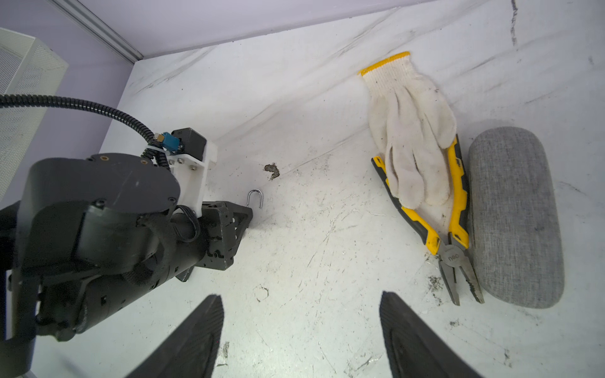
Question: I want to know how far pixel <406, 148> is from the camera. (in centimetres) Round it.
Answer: approximately 26 cm

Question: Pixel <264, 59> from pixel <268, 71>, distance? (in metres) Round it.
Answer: approximately 0.03 m

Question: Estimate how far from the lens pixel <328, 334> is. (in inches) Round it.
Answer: approximately 10 in

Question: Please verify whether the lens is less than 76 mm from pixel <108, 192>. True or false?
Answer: false

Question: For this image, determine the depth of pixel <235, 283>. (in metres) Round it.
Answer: approximately 0.31 m

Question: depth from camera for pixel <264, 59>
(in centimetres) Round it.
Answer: approximately 42 cm

